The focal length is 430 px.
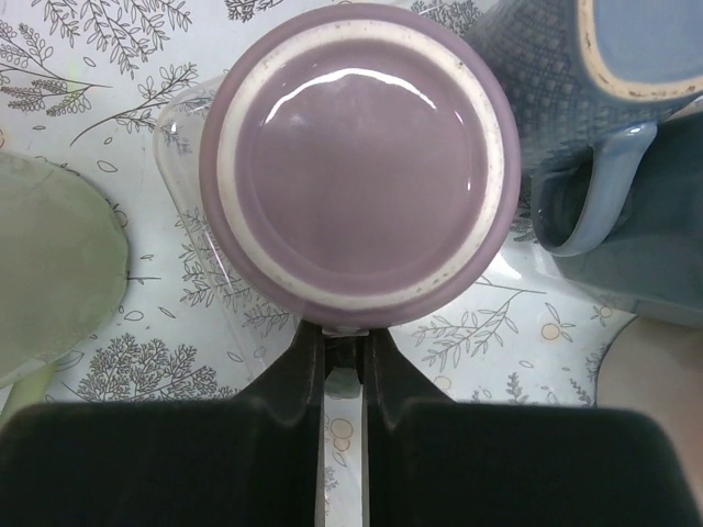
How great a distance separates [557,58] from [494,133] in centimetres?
2.6

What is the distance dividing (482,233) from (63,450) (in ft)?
0.306

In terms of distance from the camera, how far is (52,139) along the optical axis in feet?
0.612

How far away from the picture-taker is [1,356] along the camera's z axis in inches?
4.70

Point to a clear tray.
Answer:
(204, 226)

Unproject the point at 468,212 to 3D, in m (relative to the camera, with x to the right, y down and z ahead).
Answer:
(0.029, -0.014, 0.106)

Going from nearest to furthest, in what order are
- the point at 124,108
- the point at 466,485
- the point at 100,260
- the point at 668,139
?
the point at 466,485 → the point at 668,139 → the point at 100,260 → the point at 124,108

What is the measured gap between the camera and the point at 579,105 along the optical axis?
0.359 feet

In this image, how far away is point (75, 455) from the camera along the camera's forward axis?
31 mm

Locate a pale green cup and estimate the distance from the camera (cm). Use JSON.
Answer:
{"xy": [48, 273], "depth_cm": 13.1}

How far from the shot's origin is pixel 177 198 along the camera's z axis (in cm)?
19.1

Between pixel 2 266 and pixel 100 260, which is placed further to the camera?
pixel 100 260

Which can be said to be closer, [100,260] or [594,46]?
[594,46]

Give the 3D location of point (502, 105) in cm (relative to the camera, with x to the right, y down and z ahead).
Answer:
(3.6, -3.9, 10.3)

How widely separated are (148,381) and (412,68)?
176mm

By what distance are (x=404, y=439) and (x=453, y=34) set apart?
0.098 meters

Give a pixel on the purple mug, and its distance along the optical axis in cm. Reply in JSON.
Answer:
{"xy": [357, 164], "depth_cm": 10.6}

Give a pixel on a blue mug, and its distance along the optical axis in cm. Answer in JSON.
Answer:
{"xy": [593, 99], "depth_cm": 10.6}

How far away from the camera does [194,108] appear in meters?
0.187

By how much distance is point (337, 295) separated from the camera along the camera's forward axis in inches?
4.17

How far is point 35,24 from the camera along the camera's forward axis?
18.2 cm
